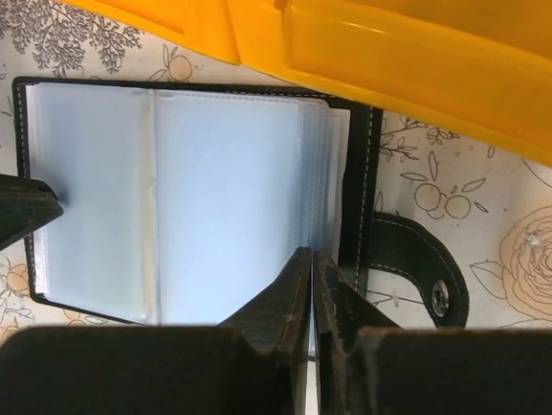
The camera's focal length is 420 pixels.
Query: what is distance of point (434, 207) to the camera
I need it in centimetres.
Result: 13.9
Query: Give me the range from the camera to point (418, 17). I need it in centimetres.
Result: 12.8
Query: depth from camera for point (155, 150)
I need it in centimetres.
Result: 16.9
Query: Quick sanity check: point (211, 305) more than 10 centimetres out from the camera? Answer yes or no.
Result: yes
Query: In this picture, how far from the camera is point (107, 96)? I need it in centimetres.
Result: 17.4
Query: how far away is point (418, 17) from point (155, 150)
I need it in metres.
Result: 0.109
